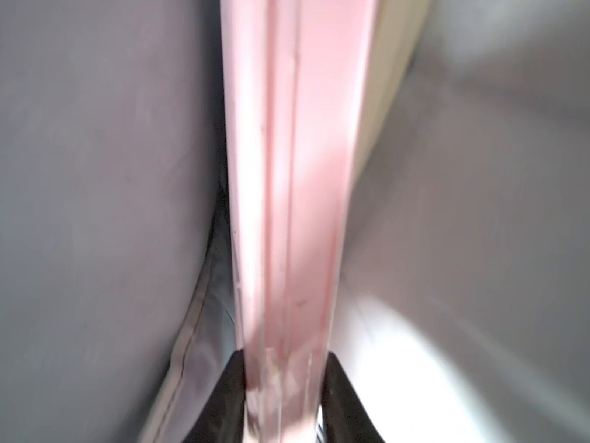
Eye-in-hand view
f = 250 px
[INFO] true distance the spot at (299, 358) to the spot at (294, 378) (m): 0.007
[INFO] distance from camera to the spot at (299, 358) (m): 0.073
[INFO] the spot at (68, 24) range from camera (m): 0.057
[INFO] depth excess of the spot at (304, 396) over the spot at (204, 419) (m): 0.022
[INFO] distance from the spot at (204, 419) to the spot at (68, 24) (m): 0.092
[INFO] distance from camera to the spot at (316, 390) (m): 0.072
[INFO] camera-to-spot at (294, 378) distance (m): 0.074
